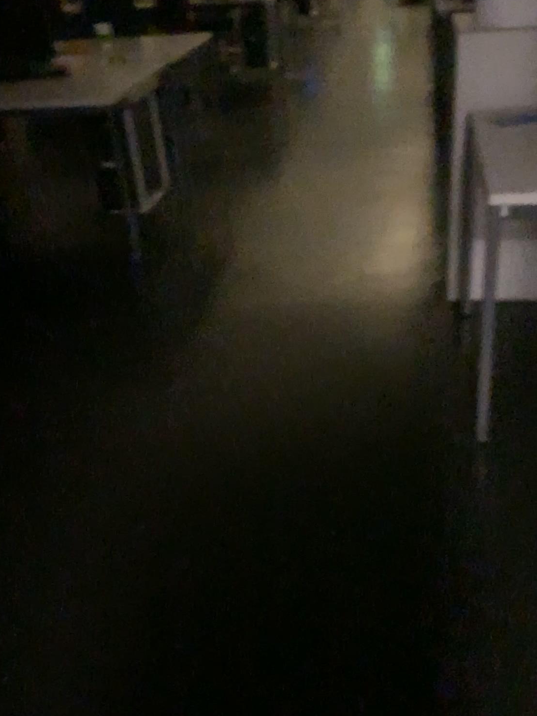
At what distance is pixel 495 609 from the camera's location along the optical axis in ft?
5.63

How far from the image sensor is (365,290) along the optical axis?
3.11 meters

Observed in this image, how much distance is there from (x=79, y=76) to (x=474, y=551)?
299 cm

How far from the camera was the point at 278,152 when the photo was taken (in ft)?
15.8

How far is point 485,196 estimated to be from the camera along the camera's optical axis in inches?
77.0

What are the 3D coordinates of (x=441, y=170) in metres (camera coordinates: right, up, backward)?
(0.94, 1.02, -4.22)

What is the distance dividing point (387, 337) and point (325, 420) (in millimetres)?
547

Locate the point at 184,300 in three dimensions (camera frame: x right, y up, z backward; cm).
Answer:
(-34, 23, -317)

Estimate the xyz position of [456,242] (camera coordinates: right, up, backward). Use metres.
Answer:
(0.78, 0.48, -3.24)

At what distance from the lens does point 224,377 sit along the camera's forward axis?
2.62 m

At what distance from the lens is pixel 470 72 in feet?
8.49

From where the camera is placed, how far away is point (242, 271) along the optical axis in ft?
11.1

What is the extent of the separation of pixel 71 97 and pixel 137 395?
1.56m

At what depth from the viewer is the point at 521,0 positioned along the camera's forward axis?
2475mm

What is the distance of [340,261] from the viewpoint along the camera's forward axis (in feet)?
11.1

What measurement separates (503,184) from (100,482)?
52.5 inches

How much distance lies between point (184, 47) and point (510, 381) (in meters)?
2.91
